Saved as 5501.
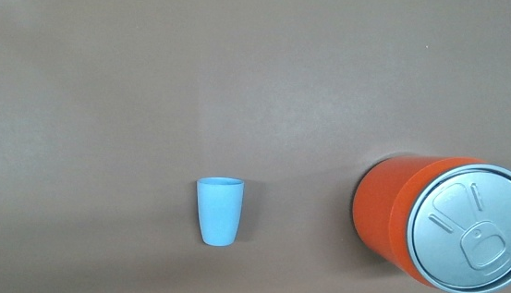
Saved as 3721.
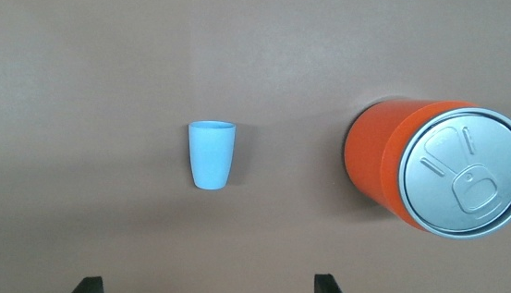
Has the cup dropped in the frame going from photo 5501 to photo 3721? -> No
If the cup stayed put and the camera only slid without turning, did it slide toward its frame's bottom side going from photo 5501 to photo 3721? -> Yes
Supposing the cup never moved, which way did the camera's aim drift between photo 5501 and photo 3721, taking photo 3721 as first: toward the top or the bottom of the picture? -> The top
